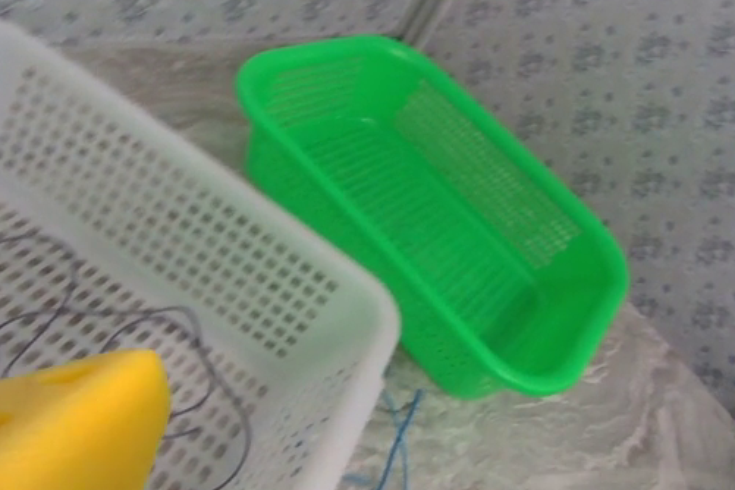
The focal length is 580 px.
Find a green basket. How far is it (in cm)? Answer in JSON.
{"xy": [451, 210], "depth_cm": 64.2}
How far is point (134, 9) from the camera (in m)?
0.567
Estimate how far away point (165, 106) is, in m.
0.536
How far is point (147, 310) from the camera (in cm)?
38.8
